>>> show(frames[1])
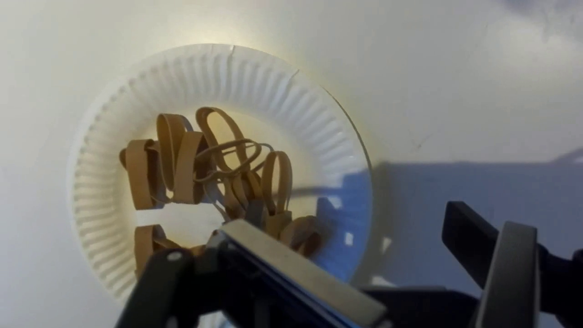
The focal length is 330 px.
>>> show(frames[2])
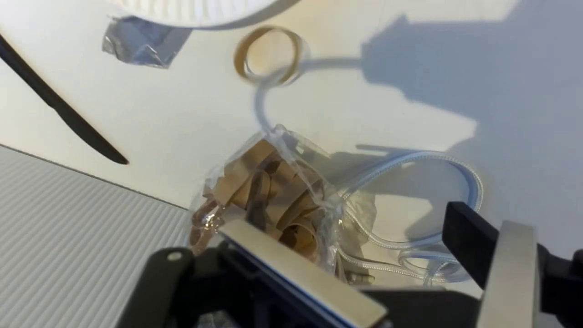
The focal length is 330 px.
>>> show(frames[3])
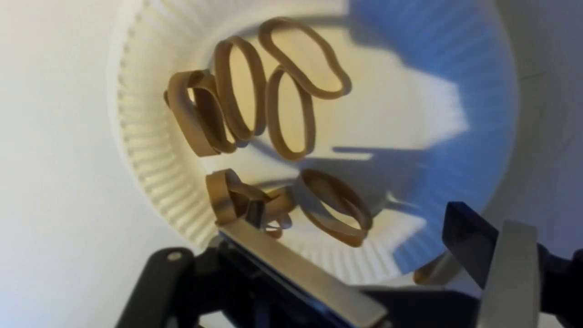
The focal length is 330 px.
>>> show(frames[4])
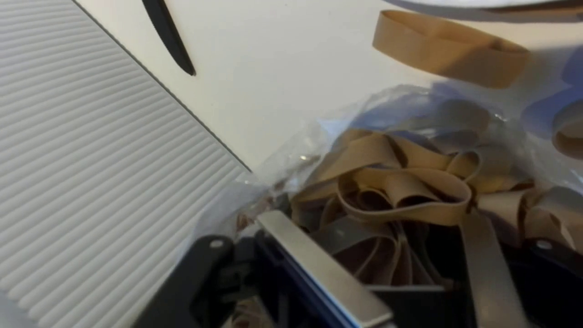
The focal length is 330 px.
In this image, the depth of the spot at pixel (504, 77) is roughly 12 centimeters.
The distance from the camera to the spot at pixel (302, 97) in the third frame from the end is 25 centimeters.
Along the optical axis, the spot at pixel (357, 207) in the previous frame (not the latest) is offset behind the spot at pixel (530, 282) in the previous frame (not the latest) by 12 centimeters.
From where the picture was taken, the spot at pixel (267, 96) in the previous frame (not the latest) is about 19 centimeters away.
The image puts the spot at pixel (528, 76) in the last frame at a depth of 12 centimeters.
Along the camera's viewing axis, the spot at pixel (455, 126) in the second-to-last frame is 19 centimeters out.
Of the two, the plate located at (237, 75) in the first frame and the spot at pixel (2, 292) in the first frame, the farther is the spot at pixel (2, 292) in the first frame.
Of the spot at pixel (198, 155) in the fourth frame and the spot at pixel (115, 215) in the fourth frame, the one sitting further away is the spot at pixel (198, 155) in the fourth frame.
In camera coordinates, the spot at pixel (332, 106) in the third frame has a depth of 19 centimeters.
